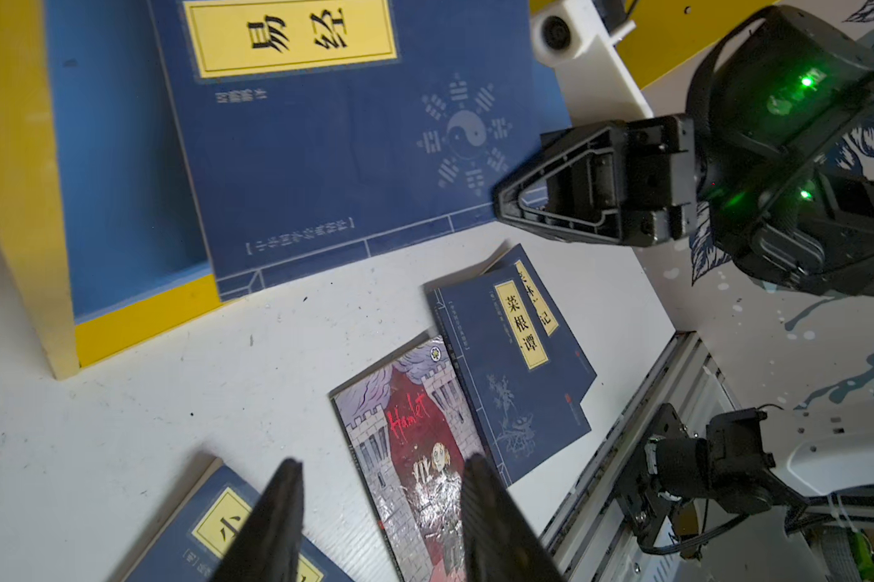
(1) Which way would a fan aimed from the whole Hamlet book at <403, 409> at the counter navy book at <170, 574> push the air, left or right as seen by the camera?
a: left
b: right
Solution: a
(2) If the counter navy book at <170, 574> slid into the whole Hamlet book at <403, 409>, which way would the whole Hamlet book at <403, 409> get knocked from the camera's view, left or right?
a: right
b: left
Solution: a
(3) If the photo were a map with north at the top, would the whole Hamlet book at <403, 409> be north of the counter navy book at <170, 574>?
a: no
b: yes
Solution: b
